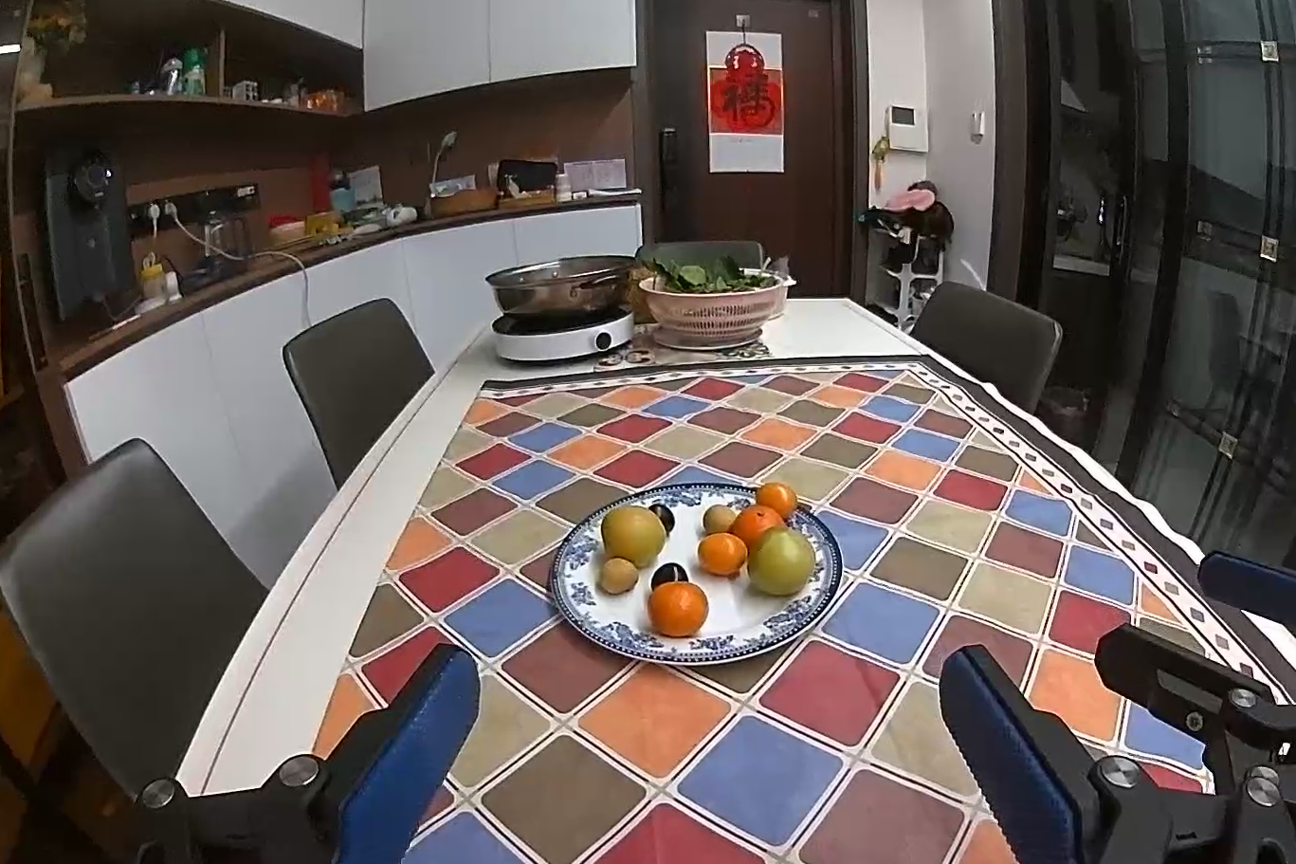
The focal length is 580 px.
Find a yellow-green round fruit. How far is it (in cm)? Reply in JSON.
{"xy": [633, 533], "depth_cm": 42.6}
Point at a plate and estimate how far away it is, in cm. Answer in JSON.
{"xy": [744, 623], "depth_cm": 38.8}
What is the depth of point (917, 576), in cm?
43.0
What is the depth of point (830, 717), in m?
0.319
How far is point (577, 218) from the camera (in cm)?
187.3
